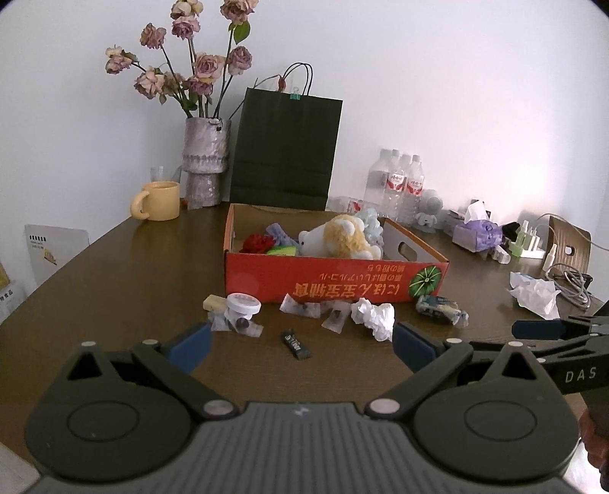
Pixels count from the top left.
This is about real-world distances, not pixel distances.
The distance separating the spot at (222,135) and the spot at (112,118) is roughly 43.8 cm.
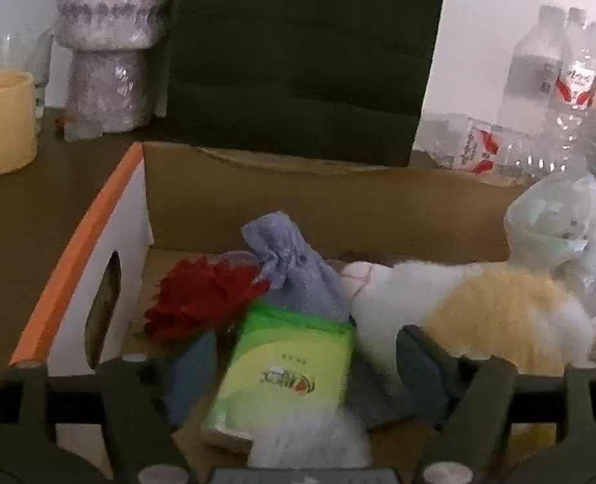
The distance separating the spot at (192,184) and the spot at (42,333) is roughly 17.7 cm.
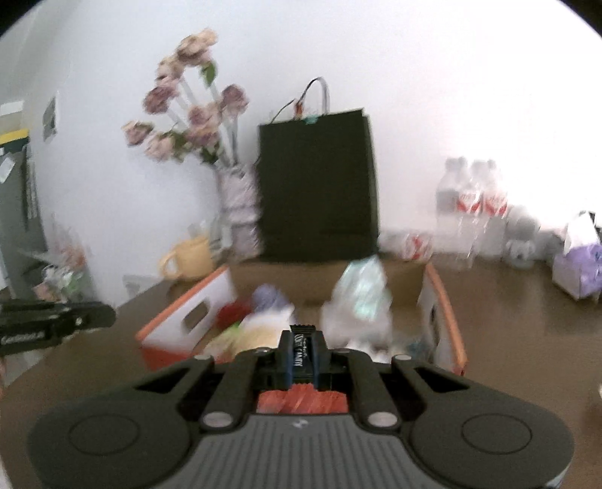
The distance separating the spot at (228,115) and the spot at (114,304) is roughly 145.7 cm.
